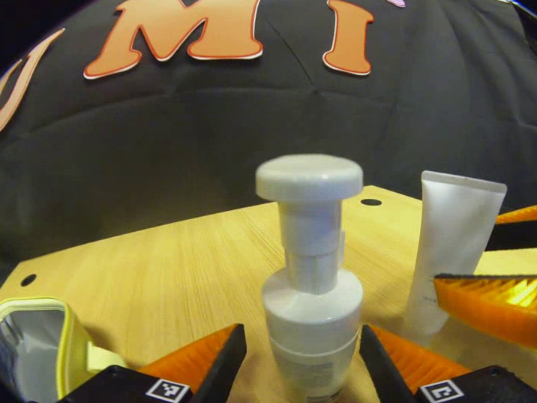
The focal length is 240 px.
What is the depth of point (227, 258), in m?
0.361
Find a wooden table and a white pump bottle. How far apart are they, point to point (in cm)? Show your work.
Wooden table: at (162, 274), depth ~ 31.8 cm
White pump bottle: at (312, 282), depth ~ 9.5 cm
Gap in the image plane ~ 22.6 cm
Depth gap = 31.8 - 9.5 = 22.3 cm
Distance = sqrt(gap in the image plane**2 + depth gap**2) = sqrt(22.6**2 + 22.3**2) = 31.7 cm
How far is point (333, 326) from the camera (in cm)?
9.4
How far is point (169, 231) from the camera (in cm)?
46.0
